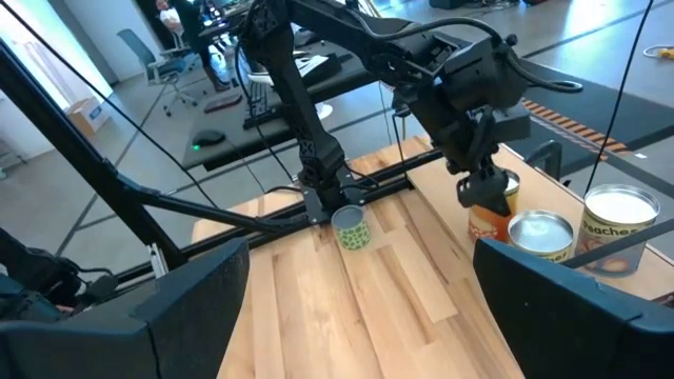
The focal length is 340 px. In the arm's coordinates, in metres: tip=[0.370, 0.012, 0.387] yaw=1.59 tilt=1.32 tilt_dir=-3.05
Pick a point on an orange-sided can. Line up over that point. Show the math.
Orange-sided can: pixel (490, 223)
Where the gripper would land: below the image
Error right in the image ≈ 0.134 m
Error up in the image ≈ 0.287 m
Image right, in the arm's axes = (cos(yaw), sin(yaw)) = (cos(1.59), sin(1.59)) = (-0.019, 1.000)
Image up, in the arm's axes = (-sin(yaw), cos(yaw)) = (-1.000, -0.019)
Move = error right × image right + error up × image up = 0.134 × (-0.019, 1.000) + 0.287 × (-1.000, -0.019) = (-0.290, 0.129) m
Goal = tip + move = (0.370, 0.012) + (-0.290, 0.129) = (0.080, 0.141) m
Distance to move = √((-0.290)² + 0.129²) = 0.317 m
Lined up before the move (within 0.02 m)? 0.317 ≥ 0.02, so no
